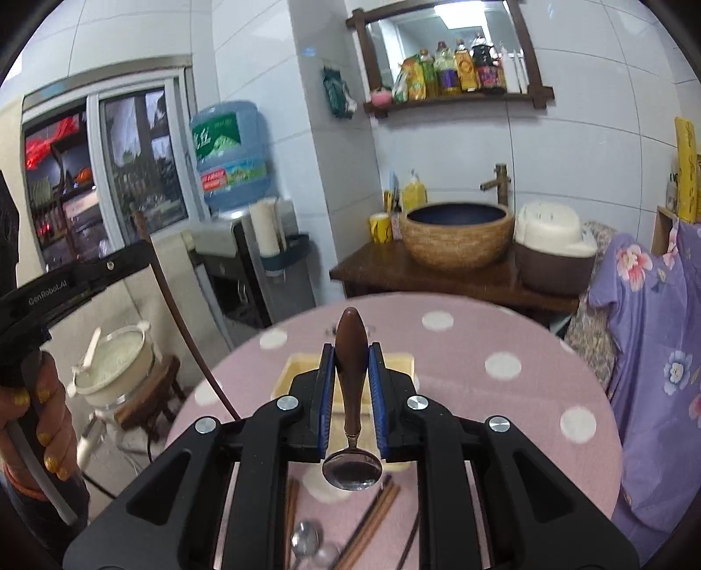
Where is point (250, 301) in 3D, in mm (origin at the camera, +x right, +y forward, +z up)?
(-356, 905, -63)

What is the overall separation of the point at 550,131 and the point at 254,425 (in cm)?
112.6

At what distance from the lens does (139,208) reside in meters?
0.798

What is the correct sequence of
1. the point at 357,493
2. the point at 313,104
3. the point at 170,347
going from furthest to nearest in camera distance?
1. the point at 170,347
2. the point at 313,104
3. the point at 357,493

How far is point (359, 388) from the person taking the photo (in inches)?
4.63

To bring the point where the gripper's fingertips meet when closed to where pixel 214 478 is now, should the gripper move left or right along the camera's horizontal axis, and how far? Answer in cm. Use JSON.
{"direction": "left", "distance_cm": 3.6}

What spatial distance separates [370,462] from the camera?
0.318ft

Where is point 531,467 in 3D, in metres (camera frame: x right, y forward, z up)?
(0.045, 0.044, -0.046)

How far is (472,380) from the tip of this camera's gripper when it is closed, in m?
0.360

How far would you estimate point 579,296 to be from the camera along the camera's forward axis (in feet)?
1.645

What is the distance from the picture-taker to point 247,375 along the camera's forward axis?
1.665 ft

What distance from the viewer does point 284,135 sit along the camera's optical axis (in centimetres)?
83.2

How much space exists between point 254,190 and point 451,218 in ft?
2.339

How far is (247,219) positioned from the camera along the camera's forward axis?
0.798m

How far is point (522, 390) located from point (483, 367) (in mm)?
89

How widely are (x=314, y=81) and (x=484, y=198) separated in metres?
0.774

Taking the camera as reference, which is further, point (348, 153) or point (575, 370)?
point (348, 153)

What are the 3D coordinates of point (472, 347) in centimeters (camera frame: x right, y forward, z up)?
(23.3, 47.0, -12.3)

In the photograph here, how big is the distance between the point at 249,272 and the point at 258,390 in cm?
47.8

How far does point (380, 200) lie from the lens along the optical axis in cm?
116.2

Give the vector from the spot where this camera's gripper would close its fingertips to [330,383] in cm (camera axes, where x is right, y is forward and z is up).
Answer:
(-0.8, -3.8, 0.1)

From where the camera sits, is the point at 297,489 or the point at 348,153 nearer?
the point at 297,489

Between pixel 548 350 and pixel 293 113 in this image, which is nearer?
pixel 548 350

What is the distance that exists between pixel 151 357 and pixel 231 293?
1.541 feet

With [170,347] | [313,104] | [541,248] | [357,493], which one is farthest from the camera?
[170,347]

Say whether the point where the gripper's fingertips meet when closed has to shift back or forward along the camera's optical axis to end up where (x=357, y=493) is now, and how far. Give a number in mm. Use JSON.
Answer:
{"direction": "forward", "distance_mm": 137}

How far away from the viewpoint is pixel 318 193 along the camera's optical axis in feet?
2.879
